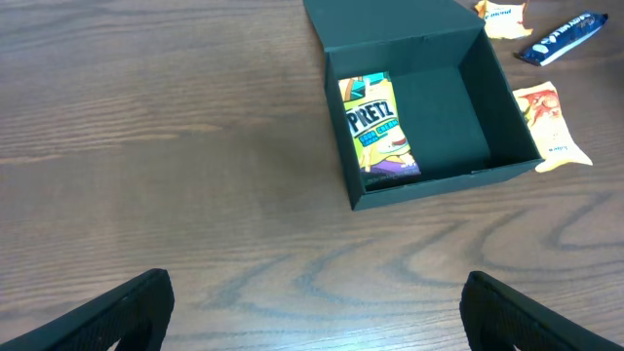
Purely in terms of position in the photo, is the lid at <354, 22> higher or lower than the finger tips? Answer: The lid at <354, 22> is higher in the photo.
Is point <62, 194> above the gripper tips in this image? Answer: Yes.
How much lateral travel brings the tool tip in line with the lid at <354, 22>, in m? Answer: Roughly 0.051 m to the right.
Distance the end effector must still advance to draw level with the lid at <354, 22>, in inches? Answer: 15.1 in ahead.
